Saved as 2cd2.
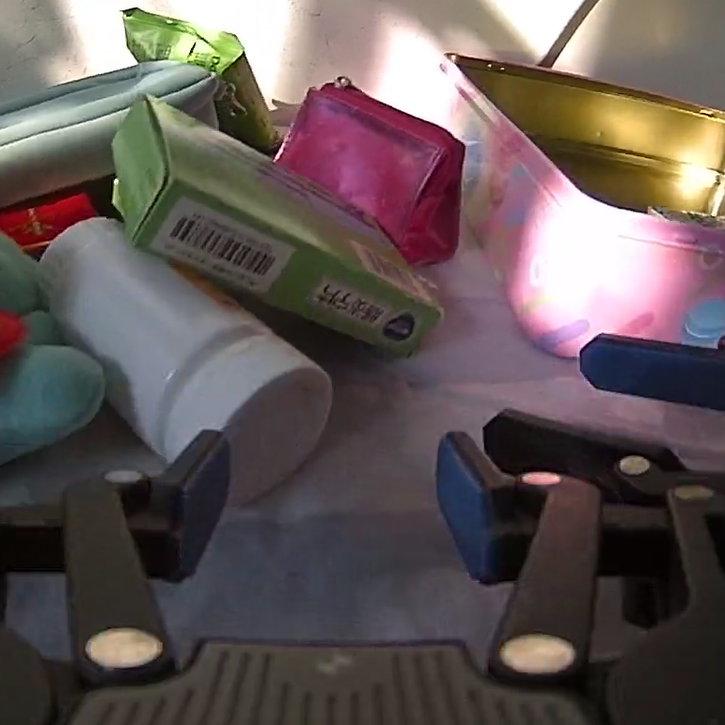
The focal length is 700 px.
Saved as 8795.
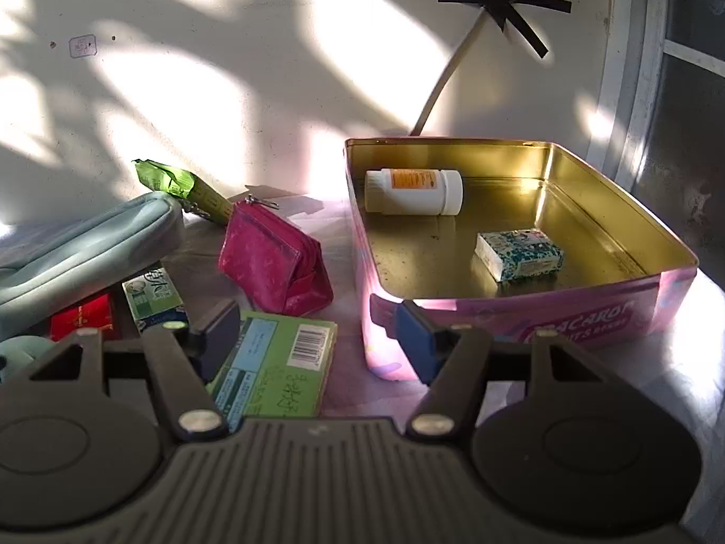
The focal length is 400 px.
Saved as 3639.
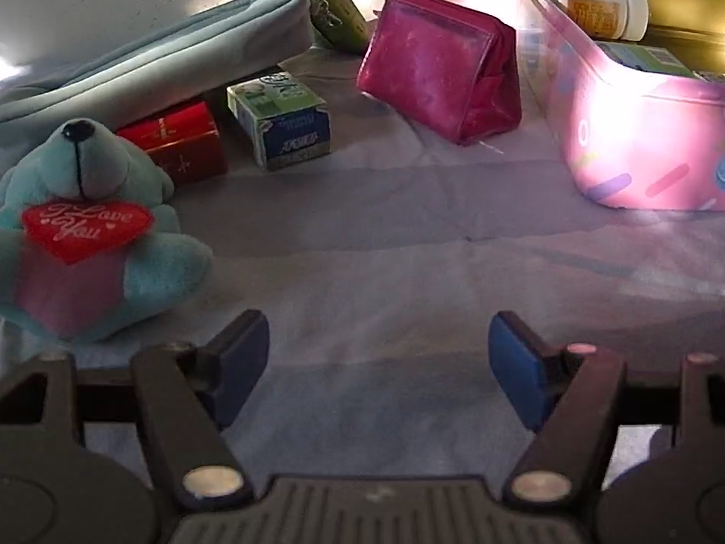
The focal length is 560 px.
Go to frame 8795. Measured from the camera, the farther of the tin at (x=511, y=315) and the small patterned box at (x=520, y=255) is the small patterned box.
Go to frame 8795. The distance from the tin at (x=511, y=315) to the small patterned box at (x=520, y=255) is 13.0 cm.
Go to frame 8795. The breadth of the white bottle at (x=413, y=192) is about 5.4 cm.
